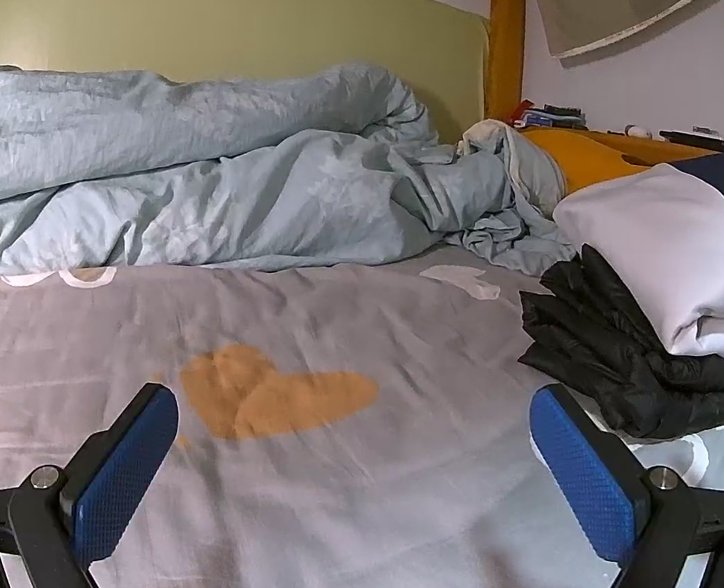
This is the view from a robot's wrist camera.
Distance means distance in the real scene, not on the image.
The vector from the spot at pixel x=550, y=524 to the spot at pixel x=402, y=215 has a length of 0.479 m.
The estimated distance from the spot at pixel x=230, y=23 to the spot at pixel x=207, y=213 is 0.554 m.
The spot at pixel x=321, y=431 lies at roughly 0.256 m from the camera.
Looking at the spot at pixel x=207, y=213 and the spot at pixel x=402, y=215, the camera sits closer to the spot at pixel x=207, y=213.
